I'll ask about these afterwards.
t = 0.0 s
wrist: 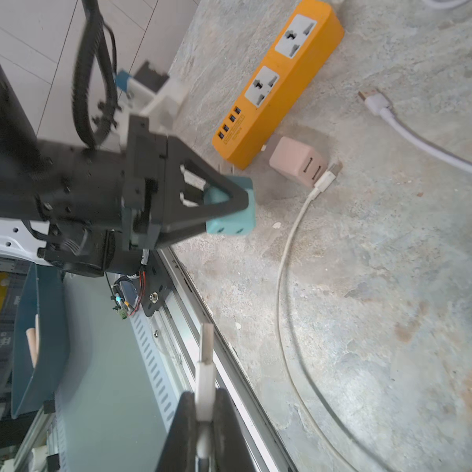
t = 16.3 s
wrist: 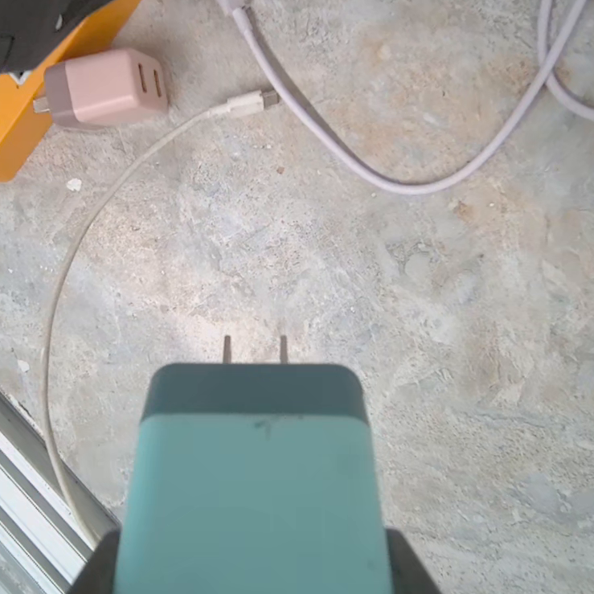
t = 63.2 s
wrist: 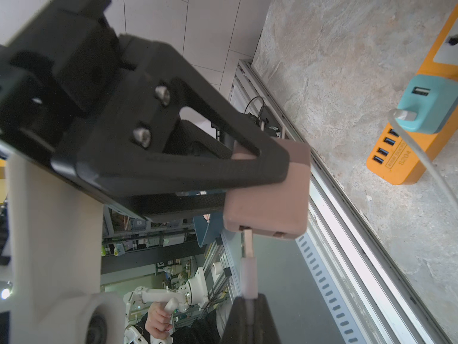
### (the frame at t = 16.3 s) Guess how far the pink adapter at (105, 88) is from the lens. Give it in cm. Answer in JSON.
{"value_cm": 25}

